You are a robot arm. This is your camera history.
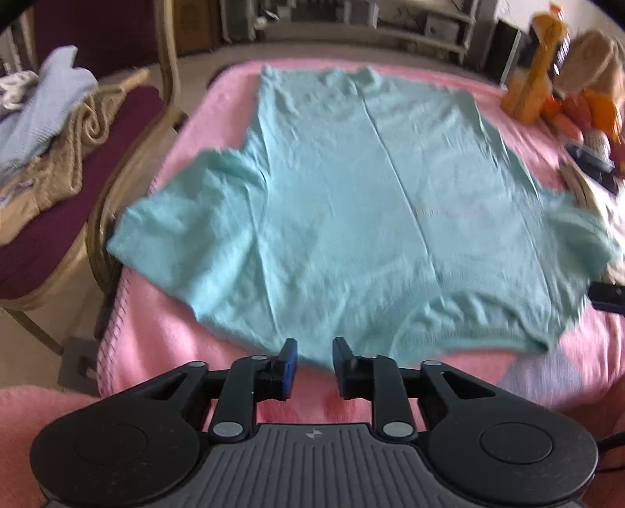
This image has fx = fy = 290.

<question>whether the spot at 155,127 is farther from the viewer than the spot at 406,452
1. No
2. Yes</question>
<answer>2</answer>
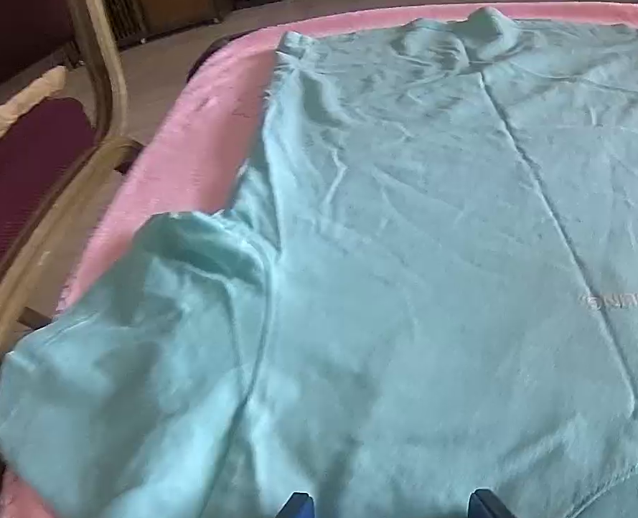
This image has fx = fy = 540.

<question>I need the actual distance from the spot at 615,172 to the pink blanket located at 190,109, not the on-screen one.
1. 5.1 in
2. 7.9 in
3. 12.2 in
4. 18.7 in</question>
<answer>3</answer>
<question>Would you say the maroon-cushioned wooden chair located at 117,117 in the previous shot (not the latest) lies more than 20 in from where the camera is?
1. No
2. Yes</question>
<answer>1</answer>
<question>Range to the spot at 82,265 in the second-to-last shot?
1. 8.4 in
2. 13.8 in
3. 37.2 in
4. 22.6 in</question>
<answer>1</answer>
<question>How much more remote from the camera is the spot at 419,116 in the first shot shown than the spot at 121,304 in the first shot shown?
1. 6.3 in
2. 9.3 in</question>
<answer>1</answer>
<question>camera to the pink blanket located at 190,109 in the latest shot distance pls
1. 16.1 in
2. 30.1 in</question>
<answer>1</answer>
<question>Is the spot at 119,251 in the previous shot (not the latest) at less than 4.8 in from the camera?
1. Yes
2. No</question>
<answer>2</answer>
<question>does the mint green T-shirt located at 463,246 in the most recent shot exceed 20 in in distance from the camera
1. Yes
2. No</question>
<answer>2</answer>
